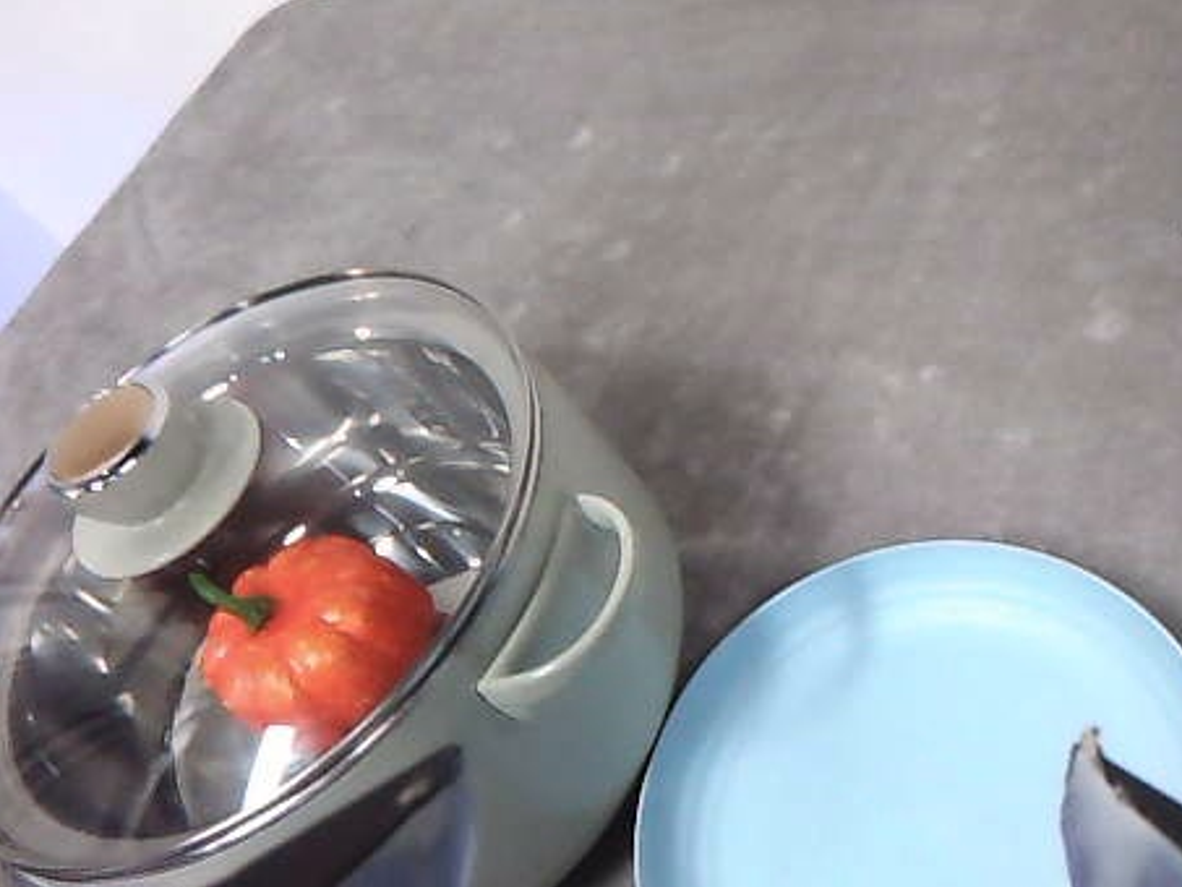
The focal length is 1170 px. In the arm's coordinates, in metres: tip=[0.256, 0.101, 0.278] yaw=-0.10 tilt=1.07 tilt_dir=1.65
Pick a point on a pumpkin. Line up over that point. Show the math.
Pumpkin: pixel (314, 635)
Going straight down, the gripper lands: below the picture
Error right in the picture ≈ -0.215 m
Error up in the picture ≈ 0.165 m
Picture right, in the arm's axes = (cos(yaw), sin(yaw)) = (cos(-0.10), sin(-0.10)) = (0.995, -0.100)
Picture up, in the arm's axes = (-sin(yaw), cos(yaw)) = (0.100, 0.995)
Move = error right · picture right + error up · picture up = -0.215 · (0.995, -0.100) + 0.165 · (0.100, 0.995) = (-0.197, 0.186) m
Goal = tip + move = (0.256, 0.101) + (-0.197, 0.186) = (0.059, 0.287) m
Length of the move = √((-0.197)² + 0.186²) = 0.271 m
Lined up before the move (within 0.02 m)? 0.271 ≥ 0.02, so no
